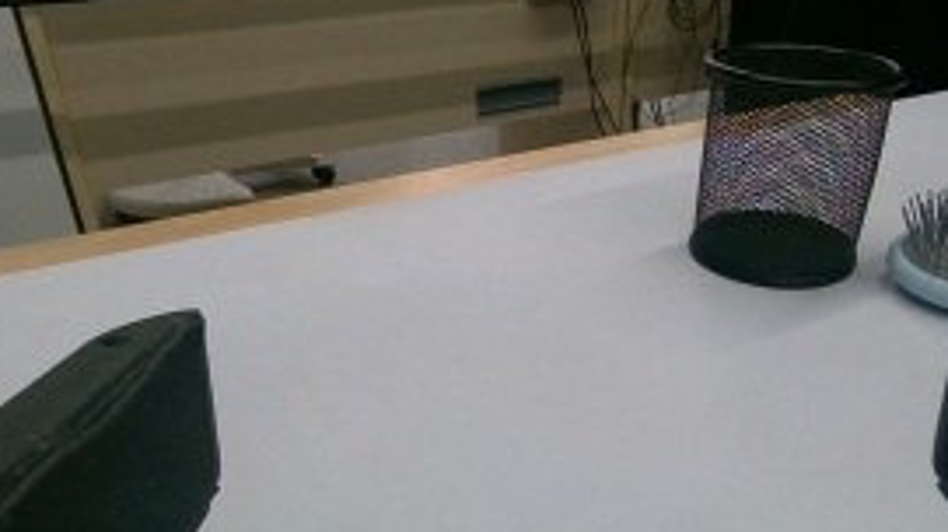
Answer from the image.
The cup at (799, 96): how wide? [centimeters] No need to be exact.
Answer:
Approx. 7cm
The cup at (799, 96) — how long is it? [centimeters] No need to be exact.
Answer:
Approx. 12cm
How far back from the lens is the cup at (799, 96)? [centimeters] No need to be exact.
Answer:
Approx. 32cm
